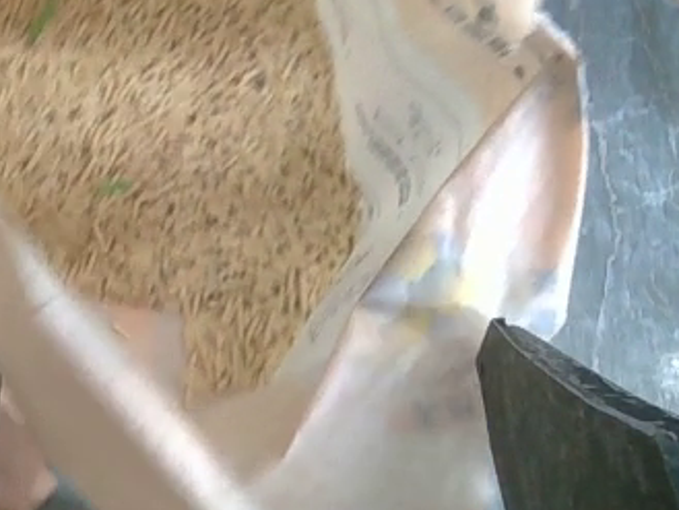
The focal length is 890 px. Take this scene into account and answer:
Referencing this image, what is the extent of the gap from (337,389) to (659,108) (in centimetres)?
29.2

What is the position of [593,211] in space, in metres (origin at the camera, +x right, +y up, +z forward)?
(0.100, 0.017, 0.366)

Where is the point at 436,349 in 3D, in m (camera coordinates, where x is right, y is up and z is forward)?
(0.016, -0.016, 0.150)

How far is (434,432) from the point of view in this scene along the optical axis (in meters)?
0.148

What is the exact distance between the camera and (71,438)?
134mm

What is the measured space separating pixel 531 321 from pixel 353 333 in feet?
0.106

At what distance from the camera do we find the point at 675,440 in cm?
9.6

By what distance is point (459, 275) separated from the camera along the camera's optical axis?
0.497ft

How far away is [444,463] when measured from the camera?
0.148 meters

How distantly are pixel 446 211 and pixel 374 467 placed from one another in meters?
0.043

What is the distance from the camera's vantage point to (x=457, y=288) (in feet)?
0.496

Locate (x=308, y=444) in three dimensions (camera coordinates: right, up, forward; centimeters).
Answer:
(-0.5, -2.9, 13.9)

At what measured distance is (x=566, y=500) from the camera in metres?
0.116

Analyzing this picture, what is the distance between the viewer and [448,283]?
0.495 ft

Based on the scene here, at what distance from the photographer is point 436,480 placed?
0.481ft
